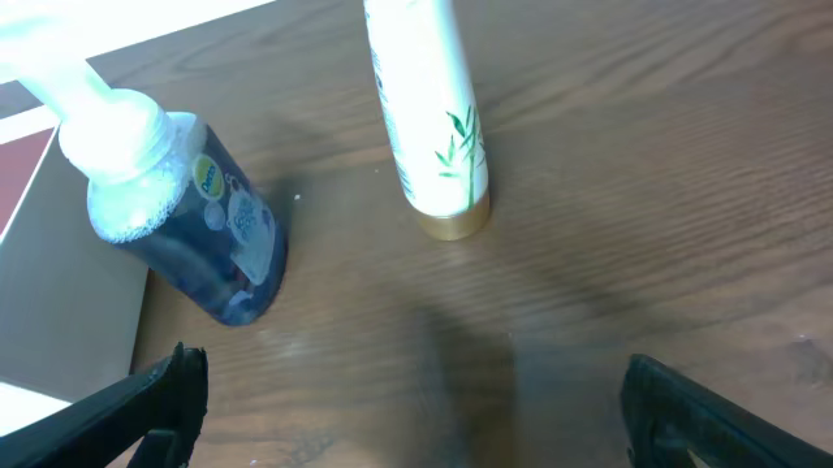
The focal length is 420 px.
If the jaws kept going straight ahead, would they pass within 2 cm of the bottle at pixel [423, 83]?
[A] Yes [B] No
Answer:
[B] No
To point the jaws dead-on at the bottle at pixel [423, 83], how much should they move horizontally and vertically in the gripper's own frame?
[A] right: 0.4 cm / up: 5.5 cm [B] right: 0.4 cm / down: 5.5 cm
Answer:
[A] right: 0.4 cm / up: 5.5 cm
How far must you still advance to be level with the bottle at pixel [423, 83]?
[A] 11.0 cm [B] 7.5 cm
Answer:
[A] 11.0 cm
